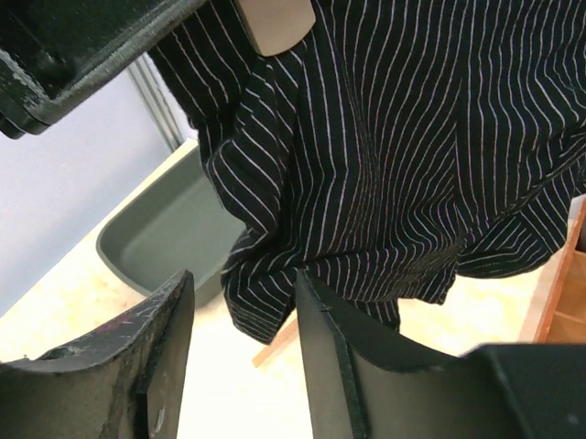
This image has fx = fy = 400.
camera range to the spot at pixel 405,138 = 0.156 m
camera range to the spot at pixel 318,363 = 0.104 m
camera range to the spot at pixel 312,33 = 0.120 m
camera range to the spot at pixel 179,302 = 0.113 m
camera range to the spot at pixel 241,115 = 0.123 m
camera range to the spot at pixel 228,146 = 0.126 m
